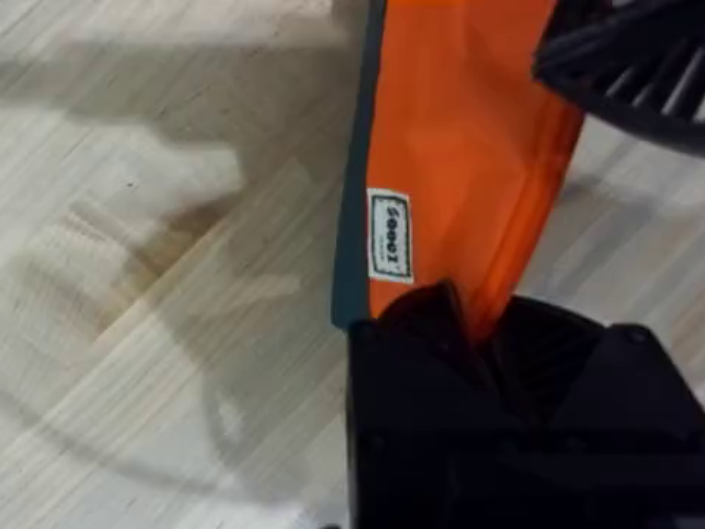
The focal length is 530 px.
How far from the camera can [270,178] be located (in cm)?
24.0

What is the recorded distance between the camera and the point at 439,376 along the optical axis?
0.469ft

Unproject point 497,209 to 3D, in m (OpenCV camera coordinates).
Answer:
(0.050, -0.019, 0.186)

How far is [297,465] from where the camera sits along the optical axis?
26.2 centimetres

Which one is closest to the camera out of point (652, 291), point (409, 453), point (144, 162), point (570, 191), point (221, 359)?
point (409, 453)

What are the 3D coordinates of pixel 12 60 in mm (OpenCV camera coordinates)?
(-133, -79, 206)

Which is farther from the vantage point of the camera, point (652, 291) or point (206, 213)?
point (652, 291)

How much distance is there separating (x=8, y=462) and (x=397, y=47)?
0.773ft

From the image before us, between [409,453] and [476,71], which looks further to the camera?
[476,71]

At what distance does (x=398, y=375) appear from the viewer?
0.469 feet

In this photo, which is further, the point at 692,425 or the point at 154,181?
the point at 154,181

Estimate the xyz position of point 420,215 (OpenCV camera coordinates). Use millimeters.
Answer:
(25, -18, 198)

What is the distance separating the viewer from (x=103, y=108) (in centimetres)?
21.7

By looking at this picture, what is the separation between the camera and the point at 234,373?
0.247 m

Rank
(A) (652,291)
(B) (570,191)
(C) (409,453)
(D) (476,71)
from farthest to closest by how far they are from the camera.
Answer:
(A) (652,291)
(B) (570,191)
(D) (476,71)
(C) (409,453)

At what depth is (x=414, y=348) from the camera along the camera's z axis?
6.01 inches

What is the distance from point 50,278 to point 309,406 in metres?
0.129

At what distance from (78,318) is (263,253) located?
8.3cm

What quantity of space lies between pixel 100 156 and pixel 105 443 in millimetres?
125

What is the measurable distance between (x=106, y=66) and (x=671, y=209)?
30.0cm

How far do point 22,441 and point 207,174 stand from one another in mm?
139

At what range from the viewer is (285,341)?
25.2cm

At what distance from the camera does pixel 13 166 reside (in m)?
0.210
